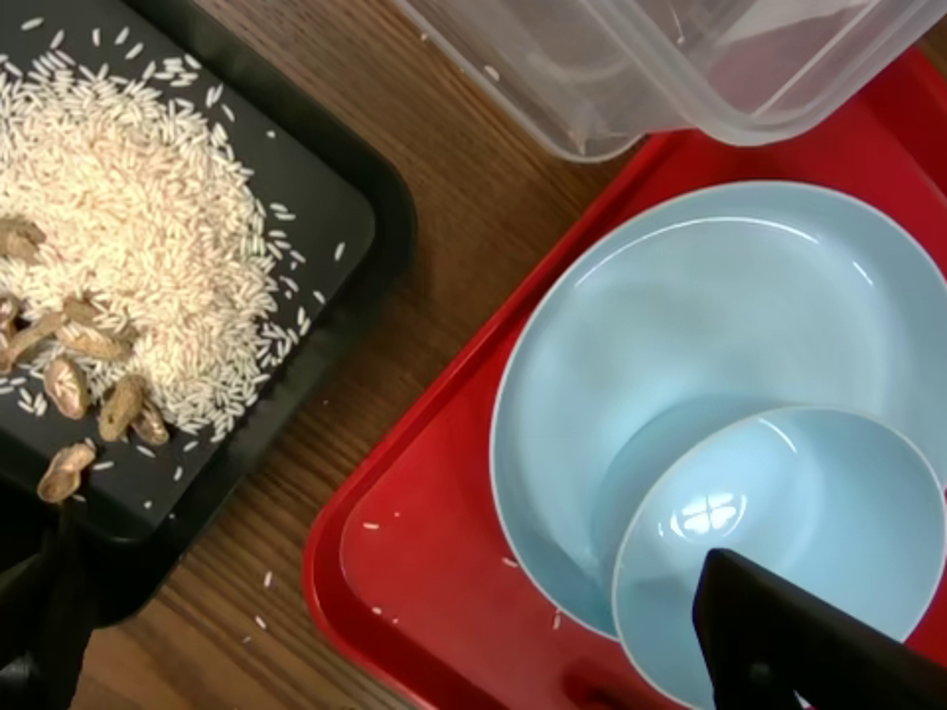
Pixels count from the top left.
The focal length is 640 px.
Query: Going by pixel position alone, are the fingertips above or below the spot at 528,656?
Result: Above.
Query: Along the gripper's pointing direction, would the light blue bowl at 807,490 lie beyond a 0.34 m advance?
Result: Nope.
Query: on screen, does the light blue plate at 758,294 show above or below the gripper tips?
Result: Above.
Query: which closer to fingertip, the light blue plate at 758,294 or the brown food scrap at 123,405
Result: brown food scrap
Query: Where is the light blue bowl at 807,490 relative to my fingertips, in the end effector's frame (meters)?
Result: 0.172 to the right, 0.093 down, 0.142 forward
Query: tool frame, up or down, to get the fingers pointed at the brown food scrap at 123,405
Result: down
